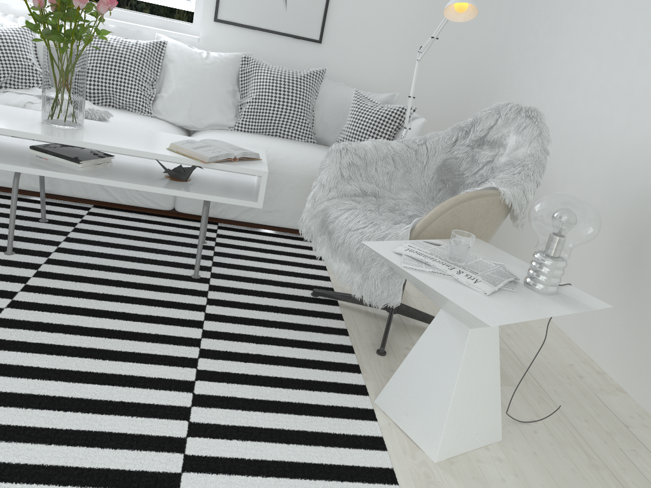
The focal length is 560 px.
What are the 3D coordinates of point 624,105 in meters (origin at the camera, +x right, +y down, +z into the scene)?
(1.31, -0.60, 2.46)

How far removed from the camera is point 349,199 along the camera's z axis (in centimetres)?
228

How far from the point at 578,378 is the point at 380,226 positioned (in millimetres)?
1036

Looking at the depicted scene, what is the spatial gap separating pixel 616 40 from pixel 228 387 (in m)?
2.29

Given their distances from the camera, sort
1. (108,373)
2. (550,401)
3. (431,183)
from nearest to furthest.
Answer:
(108,373) < (550,401) < (431,183)

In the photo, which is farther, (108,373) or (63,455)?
(108,373)

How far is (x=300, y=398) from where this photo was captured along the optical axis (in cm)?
176

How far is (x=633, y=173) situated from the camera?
2353mm

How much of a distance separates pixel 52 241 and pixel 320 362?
1.35 m

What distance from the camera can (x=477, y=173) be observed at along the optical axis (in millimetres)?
2351

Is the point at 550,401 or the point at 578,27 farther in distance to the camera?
the point at 578,27

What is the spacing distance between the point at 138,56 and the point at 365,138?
1401 mm

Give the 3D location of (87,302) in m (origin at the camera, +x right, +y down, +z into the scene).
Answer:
(-0.86, 0.21, 2.04)

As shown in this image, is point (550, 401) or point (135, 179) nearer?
point (550, 401)

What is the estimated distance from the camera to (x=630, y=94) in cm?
244

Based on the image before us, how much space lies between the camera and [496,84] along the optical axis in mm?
3715

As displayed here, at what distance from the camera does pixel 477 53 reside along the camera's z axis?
3986mm

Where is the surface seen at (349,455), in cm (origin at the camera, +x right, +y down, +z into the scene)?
(7, 58, 155)

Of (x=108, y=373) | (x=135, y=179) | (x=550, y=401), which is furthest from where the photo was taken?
(x=135, y=179)

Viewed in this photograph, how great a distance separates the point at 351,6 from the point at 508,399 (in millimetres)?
2818

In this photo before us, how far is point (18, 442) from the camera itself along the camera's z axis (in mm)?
1363

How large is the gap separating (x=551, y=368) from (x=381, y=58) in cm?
248

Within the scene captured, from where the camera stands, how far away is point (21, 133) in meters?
2.12
